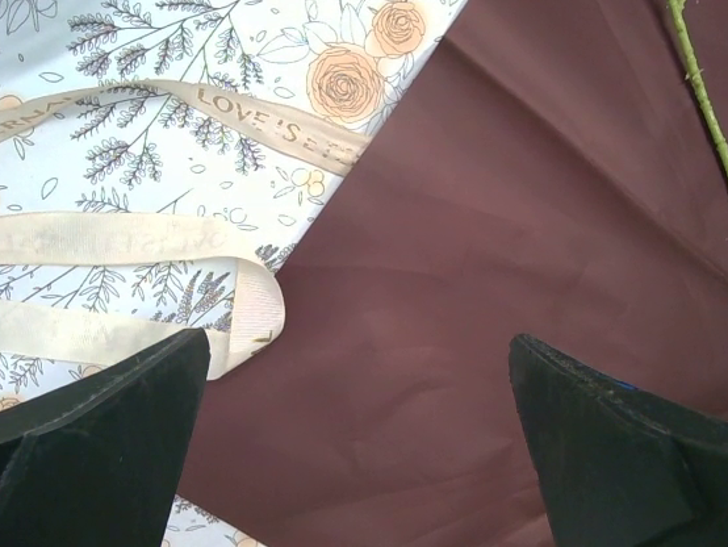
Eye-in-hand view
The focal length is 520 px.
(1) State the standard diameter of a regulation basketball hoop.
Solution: A regulation basketball hoop is 18 inches, or about 46 centimetres, in diameter.
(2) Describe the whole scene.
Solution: A plain dark sheet lies next to a white sheet with a botanical print, and pale ribbon with lettering runs across the print. A thin stem is at the upper right, and two dark gripper fingers reach in from the bottom corners.
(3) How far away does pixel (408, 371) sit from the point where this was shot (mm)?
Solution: 278 mm
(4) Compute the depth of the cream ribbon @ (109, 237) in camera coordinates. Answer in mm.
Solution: 246 mm
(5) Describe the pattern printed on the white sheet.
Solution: It is printed with orange roses and outlined leafy sprigs.
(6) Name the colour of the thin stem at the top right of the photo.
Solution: Yellowish green
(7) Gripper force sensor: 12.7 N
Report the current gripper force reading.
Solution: The gripper force reading is 12.7 N.
